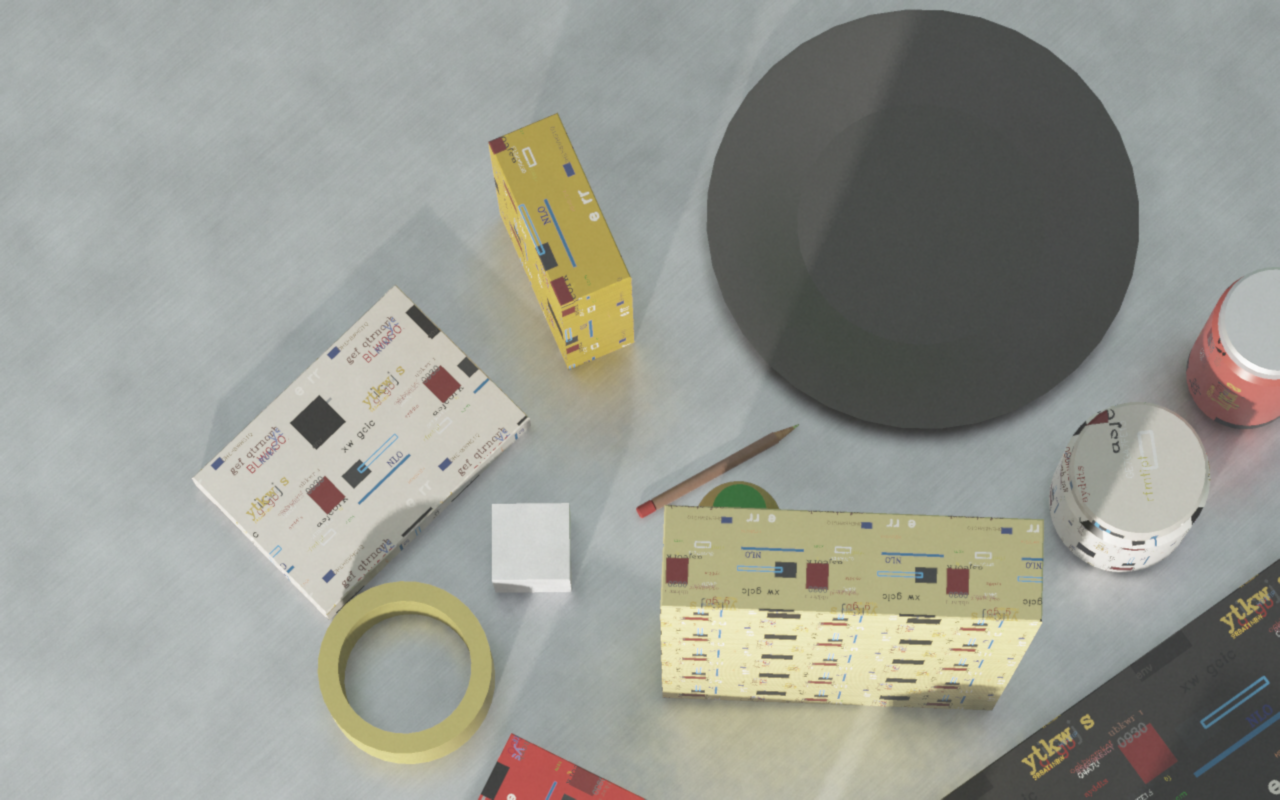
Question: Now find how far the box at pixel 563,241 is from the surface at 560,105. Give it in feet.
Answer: approx. 0.7 ft

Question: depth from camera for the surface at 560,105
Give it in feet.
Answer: approx. 8.0 ft

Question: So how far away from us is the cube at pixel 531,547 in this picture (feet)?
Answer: approx. 7.7 ft

